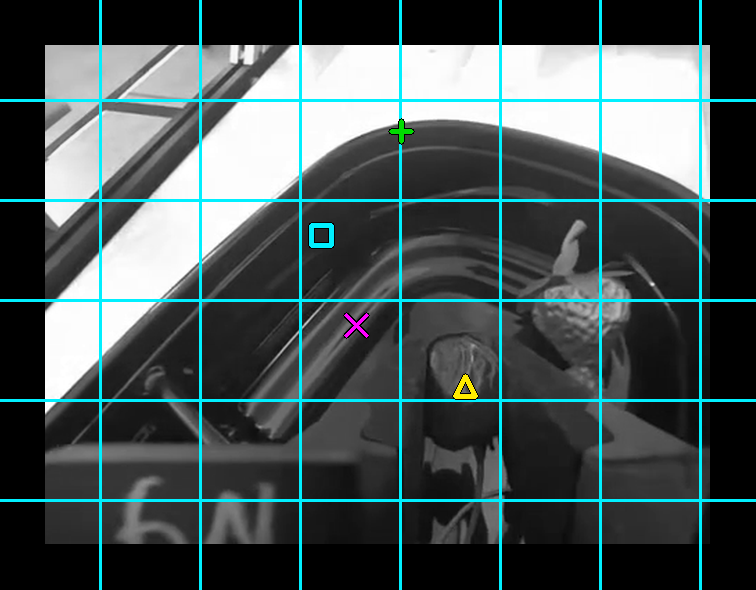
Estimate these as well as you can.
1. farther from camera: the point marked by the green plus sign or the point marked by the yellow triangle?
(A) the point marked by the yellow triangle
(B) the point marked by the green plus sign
B
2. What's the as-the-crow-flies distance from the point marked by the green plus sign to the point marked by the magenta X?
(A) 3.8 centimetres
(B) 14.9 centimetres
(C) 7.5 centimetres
C
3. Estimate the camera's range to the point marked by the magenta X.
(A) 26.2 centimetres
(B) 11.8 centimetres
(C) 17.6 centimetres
C
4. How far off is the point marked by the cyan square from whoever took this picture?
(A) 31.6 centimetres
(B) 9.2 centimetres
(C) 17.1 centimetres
C
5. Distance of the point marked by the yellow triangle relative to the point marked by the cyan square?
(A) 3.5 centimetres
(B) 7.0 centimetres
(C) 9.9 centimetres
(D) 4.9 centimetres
C
